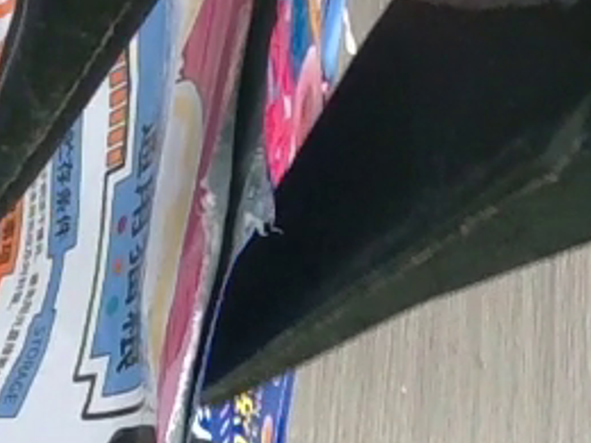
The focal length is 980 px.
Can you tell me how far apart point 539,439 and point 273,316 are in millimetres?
384

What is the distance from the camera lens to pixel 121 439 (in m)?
0.133

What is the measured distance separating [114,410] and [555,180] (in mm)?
94

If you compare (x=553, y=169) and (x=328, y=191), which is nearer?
(x=553, y=169)

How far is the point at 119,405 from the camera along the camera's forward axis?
165 millimetres

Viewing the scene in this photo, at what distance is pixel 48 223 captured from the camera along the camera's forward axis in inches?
8.35

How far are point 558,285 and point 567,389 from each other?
0.177ft

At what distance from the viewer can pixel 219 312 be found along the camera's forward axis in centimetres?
13.5

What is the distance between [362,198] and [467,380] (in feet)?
1.226

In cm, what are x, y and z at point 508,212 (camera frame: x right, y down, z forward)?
(2.1, -0.1, 10.4)

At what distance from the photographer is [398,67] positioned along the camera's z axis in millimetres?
127

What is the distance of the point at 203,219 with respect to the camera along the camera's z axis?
0.140m

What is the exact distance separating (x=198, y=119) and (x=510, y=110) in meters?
0.063

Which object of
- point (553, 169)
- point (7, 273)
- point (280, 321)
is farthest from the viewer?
point (7, 273)

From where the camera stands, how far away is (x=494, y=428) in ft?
1.554

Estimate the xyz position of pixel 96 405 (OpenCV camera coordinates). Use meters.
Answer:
(-0.035, 0.032, 0.169)

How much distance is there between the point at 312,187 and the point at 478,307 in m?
0.376

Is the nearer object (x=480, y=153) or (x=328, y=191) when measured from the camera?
(x=480, y=153)

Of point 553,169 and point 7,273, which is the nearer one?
point 553,169

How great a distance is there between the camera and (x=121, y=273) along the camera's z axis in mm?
184

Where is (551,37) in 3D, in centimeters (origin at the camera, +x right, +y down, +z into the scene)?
(2.5, -1.8, 10.3)

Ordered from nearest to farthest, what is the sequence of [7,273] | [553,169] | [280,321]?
1. [553,169]
2. [280,321]
3. [7,273]

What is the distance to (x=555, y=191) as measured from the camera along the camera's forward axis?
0.331 feet
